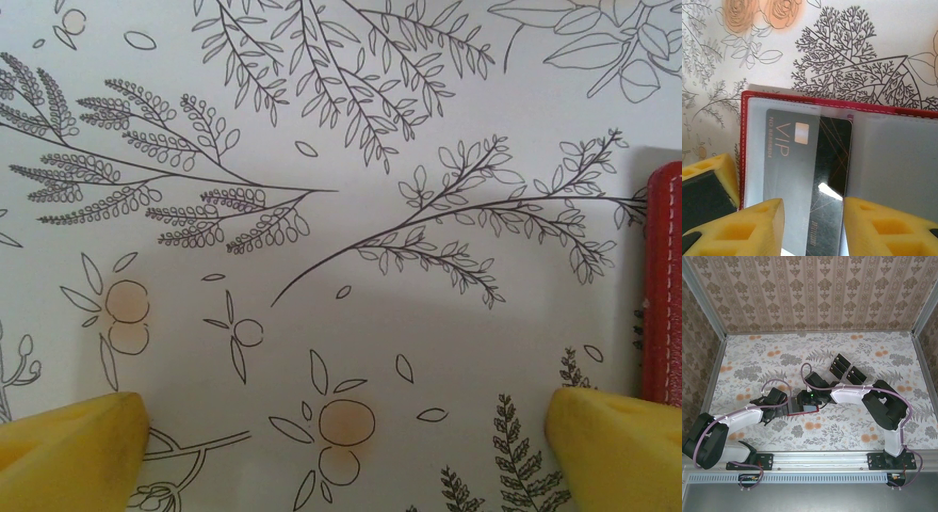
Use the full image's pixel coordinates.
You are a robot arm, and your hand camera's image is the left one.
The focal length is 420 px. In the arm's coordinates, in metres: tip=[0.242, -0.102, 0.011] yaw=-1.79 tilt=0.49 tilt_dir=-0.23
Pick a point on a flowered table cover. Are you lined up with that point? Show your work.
Flowered table cover: pixel (320, 160)
Where the gripper would land: (353, 407)
Error right in the picture: about -0.007 m
Error up in the picture: about 0.057 m
Picture right, in the arm's axes = (cos(yaw), sin(yaw)) = (cos(-1.79), sin(-1.79)) = (-0.217, -0.976)
Picture up, in the arm's axes = (-sin(yaw), cos(yaw)) = (0.976, -0.217)
Move = error right * picture right + error up * picture up = -0.007 * (-0.217, -0.976) + 0.057 * (0.976, -0.217) = (0.057, -0.006) m
New position = tip + move = (0.242, -0.102) + (0.057, -0.006) = (0.299, -0.108) m
Distance to move = sqrt(0.057^2 + (-0.006)^2) = 0.057 m
Lined up (within 0.02 m)? 0.057 >= 0.02, so no
